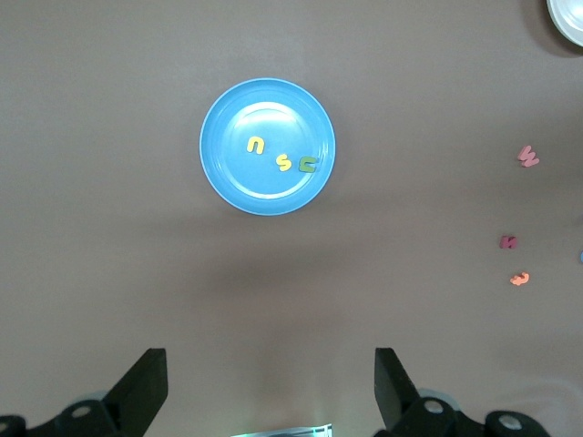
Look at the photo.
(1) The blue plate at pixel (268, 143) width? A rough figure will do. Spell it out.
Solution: Twenty centimetres
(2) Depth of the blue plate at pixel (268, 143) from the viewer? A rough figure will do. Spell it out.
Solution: Fifty-three centimetres
